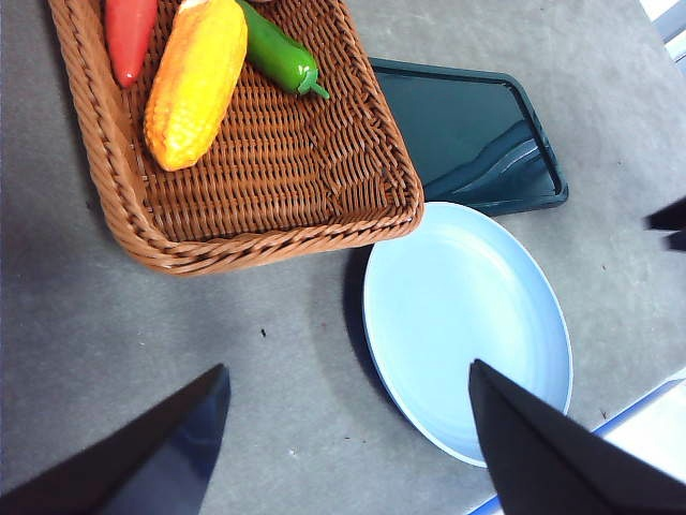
the corn near x=195, y=81 side relative to gripper (left/right):
left
end effector tip to the brown wicker basket near x=280, y=182 distance (cm):
24
approach-axis distance from the fingertips to the green pepper near x=280, y=55 (cm):
27
the light-blue plate near x=466, y=323 distance (gripper tips) (cm):
29
sideways and up-down TCP shift to the green pepper near x=280, y=55 (cm; use signs: + is right and down):
(-5, -8)
TCP lateral offset to the flat black tray near x=472, y=129 (cm; use signs: + is right):
12
axial distance tip to the flat black tray near x=472, y=129 (cm):
41
